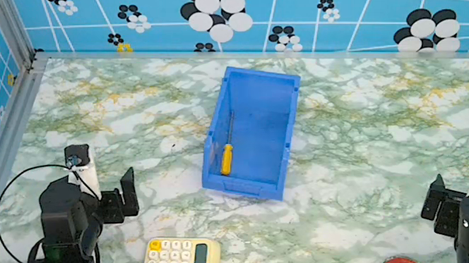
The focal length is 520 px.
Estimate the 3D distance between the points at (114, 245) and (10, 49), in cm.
56.7
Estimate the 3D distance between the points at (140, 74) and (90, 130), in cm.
18.1
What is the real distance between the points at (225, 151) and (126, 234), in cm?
24.6
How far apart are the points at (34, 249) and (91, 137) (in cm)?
40.1
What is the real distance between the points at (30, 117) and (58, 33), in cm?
22.4
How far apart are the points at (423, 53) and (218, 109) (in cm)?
57.2
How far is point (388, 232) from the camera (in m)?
0.943
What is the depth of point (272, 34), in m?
1.232
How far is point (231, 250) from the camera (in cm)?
92.5
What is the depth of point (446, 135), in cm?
108.5
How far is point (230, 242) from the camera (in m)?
0.934
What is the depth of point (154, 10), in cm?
117.8
